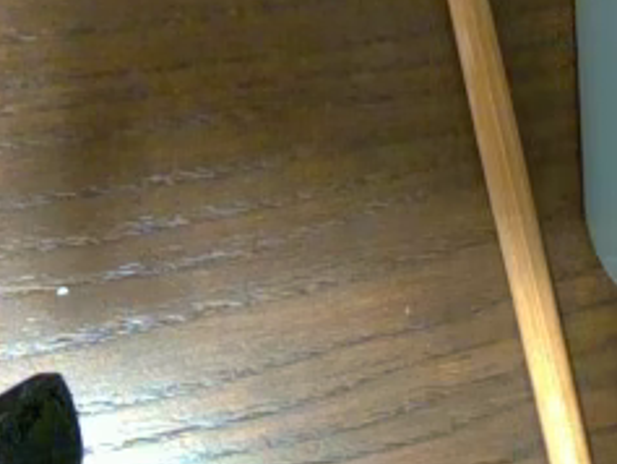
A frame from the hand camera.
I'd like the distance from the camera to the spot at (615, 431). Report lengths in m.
around 0.161 metres
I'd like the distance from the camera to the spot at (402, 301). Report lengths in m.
around 0.153 metres
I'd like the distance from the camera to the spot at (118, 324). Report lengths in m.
around 0.149 metres
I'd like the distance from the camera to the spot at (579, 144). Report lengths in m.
around 0.153 metres
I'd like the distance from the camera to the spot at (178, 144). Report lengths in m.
around 0.146 metres
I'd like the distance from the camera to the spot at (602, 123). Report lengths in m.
around 0.143 metres
